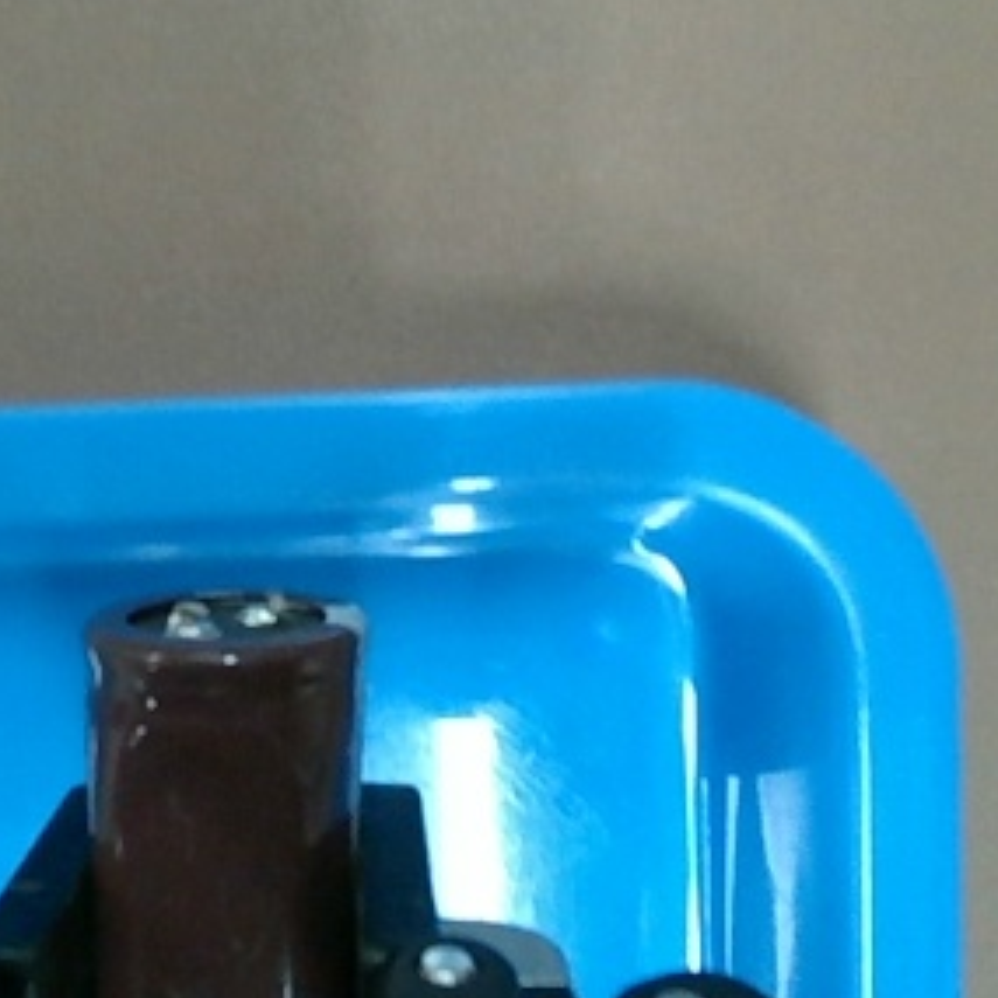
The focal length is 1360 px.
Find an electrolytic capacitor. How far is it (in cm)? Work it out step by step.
Location: (222, 912)
Edges: (96, 908), (355, 908)
Size in pixels = 355 - 96 = 259 px
True size ≈ 2.5 cm
Depth = focal length × true size / size in pixels = 1360 × 2.5 / 259 = 13.1 cm
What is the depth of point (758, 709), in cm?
18.0
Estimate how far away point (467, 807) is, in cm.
19.2
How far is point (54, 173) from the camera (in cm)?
18.9
